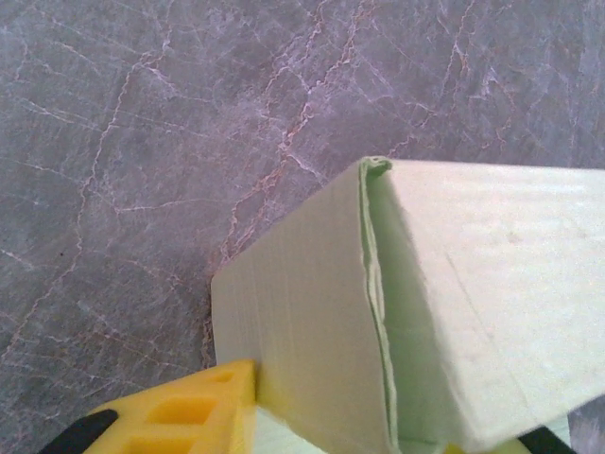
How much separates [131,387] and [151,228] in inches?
2.10

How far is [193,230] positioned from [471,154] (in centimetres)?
16.5

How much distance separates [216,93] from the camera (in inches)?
5.88

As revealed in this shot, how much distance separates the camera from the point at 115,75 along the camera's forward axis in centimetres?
13.3

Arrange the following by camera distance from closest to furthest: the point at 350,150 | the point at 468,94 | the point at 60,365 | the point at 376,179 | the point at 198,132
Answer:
the point at 376,179 < the point at 60,365 < the point at 198,132 < the point at 350,150 < the point at 468,94

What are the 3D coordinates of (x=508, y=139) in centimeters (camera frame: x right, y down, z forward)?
(13.3, -5.6, 23.3)

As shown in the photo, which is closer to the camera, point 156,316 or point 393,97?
point 156,316

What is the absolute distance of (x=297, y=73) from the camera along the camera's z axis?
0.168 m

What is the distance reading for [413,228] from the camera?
0.197 ft

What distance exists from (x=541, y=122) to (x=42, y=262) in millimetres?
295

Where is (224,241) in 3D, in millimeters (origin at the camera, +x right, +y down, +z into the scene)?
(-28, 5, 142)

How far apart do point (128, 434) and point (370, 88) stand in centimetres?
17.6

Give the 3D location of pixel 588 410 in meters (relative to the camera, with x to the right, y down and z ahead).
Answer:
(0.182, 0.114, 0.231)

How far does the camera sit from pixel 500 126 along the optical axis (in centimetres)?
23.1

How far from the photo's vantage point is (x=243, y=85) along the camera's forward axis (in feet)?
0.509

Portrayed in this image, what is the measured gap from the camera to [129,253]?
5.00 inches

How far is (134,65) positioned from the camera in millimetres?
136

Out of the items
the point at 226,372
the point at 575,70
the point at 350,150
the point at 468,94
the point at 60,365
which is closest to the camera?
the point at 226,372

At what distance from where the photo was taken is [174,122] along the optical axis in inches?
5.51

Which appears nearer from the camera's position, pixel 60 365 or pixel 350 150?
pixel 60 365

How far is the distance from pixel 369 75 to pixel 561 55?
0.194m

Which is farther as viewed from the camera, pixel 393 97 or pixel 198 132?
pixel 393 97

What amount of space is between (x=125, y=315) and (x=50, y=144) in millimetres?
61
